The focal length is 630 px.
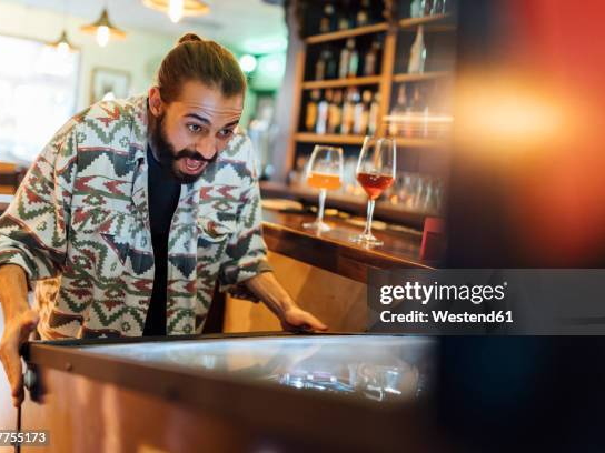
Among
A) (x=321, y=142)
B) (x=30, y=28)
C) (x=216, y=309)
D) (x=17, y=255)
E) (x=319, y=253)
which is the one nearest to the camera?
(x=17, y=255)

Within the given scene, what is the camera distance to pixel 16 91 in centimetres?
842

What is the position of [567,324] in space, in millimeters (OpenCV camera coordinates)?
(217, 80, 512)

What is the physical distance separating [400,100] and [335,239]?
220 centimetres

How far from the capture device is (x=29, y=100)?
8496 mm

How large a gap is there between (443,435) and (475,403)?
2.3 inches

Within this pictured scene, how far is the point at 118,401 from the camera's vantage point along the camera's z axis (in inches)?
21.6

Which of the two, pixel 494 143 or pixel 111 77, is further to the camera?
pixel 111 77

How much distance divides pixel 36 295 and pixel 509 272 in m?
1.28

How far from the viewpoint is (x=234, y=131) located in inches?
47.4

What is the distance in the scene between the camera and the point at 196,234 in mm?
1336

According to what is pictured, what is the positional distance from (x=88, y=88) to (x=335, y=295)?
7904 mm

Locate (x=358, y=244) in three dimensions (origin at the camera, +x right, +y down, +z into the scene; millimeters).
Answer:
(124, 40, 1381)

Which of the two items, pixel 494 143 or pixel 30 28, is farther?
pixel 30 28

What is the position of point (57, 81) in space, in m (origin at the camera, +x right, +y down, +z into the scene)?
(-3.34, -1.97, 8.56)

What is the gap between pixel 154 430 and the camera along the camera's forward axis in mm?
523

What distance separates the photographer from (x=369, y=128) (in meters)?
3.70

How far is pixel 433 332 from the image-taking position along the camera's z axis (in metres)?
0.57

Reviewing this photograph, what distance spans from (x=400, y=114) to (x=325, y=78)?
0.94 metres

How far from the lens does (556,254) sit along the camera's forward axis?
490 millimetres

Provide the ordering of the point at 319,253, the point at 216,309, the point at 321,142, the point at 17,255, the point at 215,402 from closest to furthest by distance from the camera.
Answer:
the point at 215,402 < the point at 17,255 < the point at 319,253 < the point at 216,309 < the point at 321,142

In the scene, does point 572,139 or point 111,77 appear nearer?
point 572,139

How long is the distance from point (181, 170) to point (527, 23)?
2.79 ft
